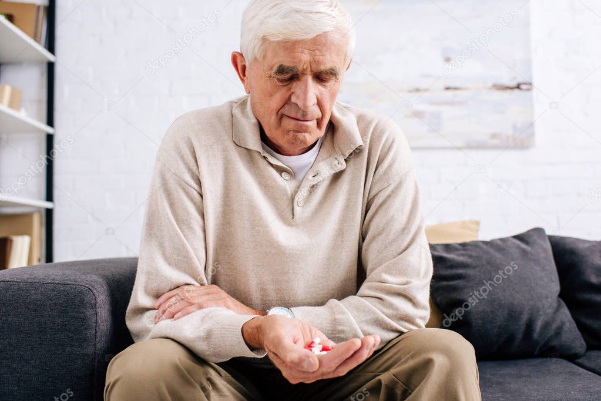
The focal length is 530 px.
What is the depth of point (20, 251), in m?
2.160
